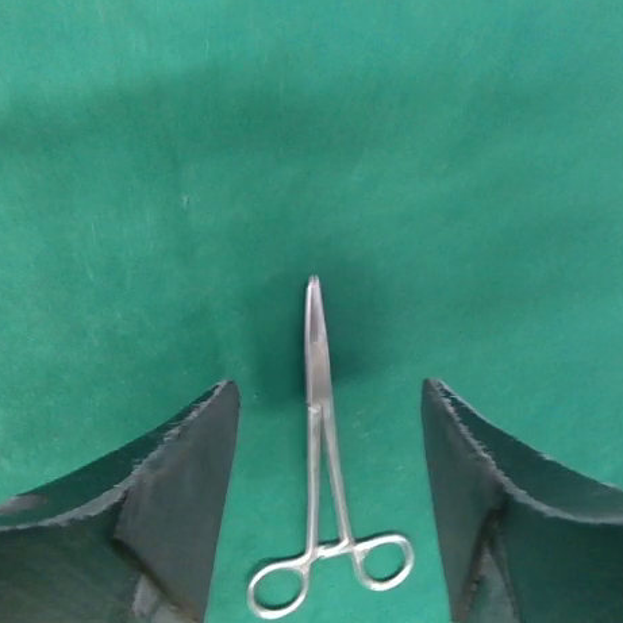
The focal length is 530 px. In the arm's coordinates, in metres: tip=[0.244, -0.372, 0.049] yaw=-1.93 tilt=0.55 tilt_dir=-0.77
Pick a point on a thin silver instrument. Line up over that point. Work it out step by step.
Thin silver instrument: pixel (319, 393)
Spot straight below the gripper: (313, 347)
Offset right in the picture ≈ 0.002 m
Offset up in the picture ≈ -0.017 m
Picture right, in the arm's axes = (cos(yaw), sin(yaw)) = (cos(-1.93), sin(-1.93)) = (-0.352, -0.936)
Picture up, in the arm's axes = (-sin(yaw), cos(yaw)) = (0.936, -0.352)
Move = offset right * picture right + offset up * picture up = 0.002 * (-0.352, -0.936) + (-0.017) * (0.936, -0.352) = (-0.017, 0.004) m
Target = tip + move = (0.244, -0.372) + (-0.017, 0.004) = (0.227, -0.368) m
Distance to move = sqrt((-0.017)^2 + 0.004^2) = 0.017 m
Lined up before moving (within 0.02 m)? 0.017 < 0.02, so yes
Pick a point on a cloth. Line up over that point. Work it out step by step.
Cloth: pixel (484, 153)
Spot straight below the gripper: (313, 347)
Offset right in the picture ≈ 0.057 m
Offset up in the picture ≈ 0.063 m
Picture right, in the arm's axes = (cos(yaw), sin(yaw)) = (cos(-1.93), sin(-1.93)) = (-0.352, -0.936)
Picture up, in the arm's axes = (-sin(yaw), cos(yaw)) = (0.936, -0.352)
Move = offset right * picture right + offset up * picture up = 0.057 * (-0.352, -0.936) + 0.063 * (0.936, -0.352) = (0.039, -0.076) m
Target = tip + move = (0.244, -0.372) + (0.039, -0.076) = (0.283, -0.448) m
Distance to move = sqrt(0.039^2 + (-0.076)^2) = 0.085 m
Lined up before moving (within 0.02 m)? 0.085 >= 0.02, so no
